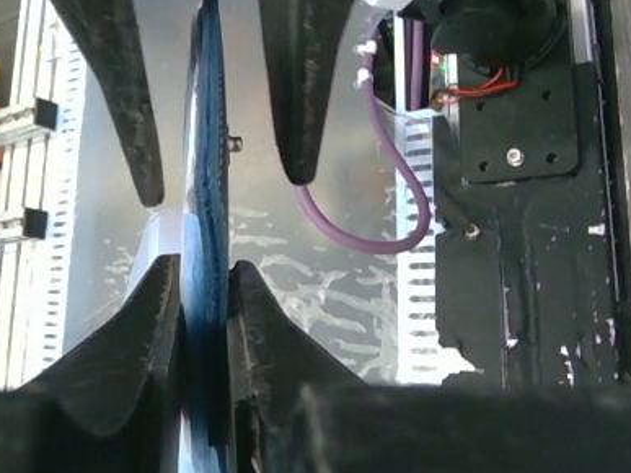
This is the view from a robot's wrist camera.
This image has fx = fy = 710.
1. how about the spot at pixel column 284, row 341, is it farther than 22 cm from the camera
No.
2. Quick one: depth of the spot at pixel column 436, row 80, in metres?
I'd estimate 0.496 m.
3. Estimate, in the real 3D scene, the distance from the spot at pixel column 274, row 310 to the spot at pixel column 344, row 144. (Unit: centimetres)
It comes to 42.4 cm.
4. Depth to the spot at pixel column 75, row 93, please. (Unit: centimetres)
Depth: 68.7 cm.
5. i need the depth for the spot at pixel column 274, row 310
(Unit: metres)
That's 0.108 m.
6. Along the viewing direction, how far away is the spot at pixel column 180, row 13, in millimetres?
Estimated at 632 mm.
